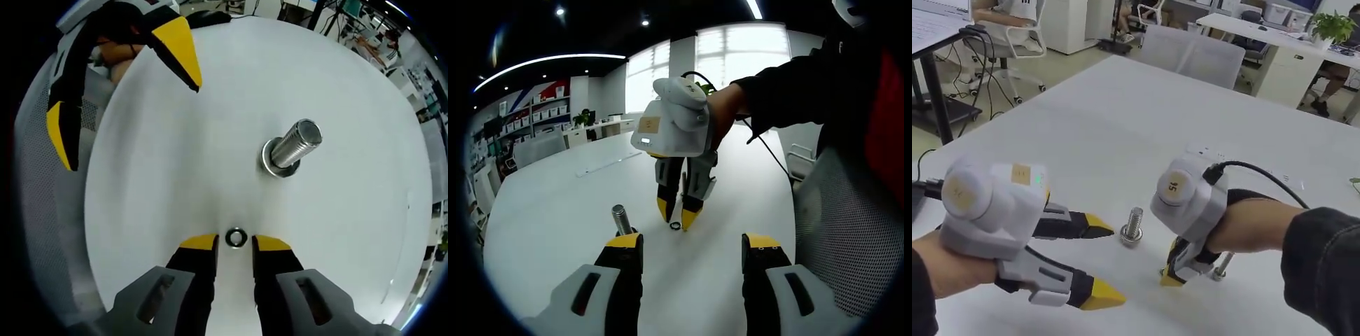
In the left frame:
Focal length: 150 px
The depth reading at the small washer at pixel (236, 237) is 12.4 centimetres.
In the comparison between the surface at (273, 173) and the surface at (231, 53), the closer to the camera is the surface at (273, 173).
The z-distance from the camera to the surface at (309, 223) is 12.7 centimetres.
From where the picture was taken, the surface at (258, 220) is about 12.8 centimetres away.
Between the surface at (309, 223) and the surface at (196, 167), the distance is 12.5 centimetres.
